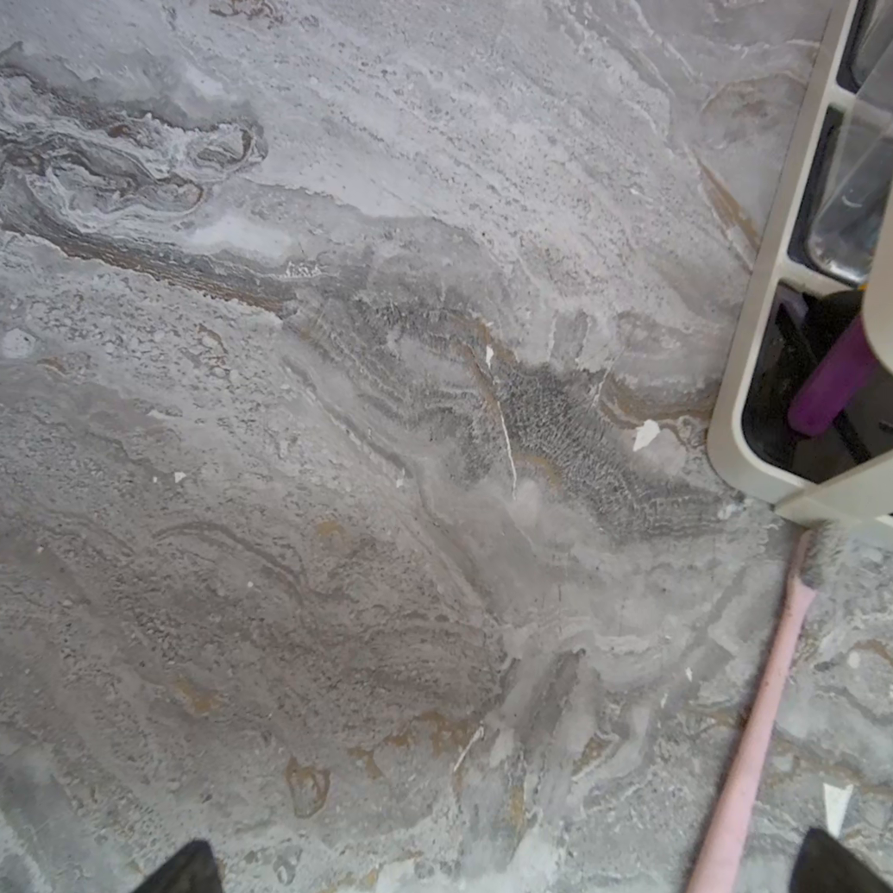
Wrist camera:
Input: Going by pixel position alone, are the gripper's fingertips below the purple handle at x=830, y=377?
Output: Yes.
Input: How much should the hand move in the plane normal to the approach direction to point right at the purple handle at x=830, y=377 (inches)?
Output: 4.0 in right, 1.8 in up.
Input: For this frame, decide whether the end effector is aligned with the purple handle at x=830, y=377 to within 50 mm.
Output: No.
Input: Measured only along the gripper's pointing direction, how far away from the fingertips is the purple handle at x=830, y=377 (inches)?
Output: 4.7 in.
